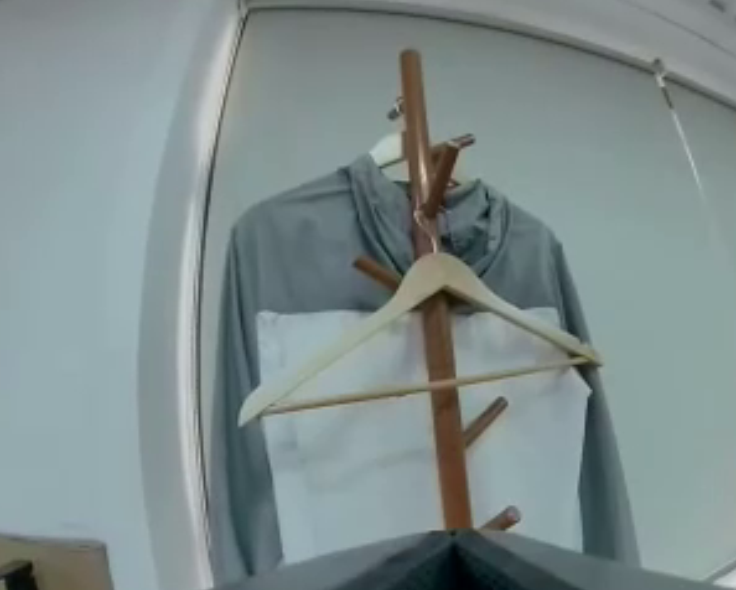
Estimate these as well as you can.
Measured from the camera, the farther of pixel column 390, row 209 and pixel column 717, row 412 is pixel column 717, row 412.
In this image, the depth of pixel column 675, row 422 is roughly 82.2 centimetres.
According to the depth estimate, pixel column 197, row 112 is 91.1 centimetres from the camera.
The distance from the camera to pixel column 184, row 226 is 84.4 centimetres.
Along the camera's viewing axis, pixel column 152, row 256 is 70.7 centimetres out.
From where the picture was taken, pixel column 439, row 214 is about 49.2 centimetres away.
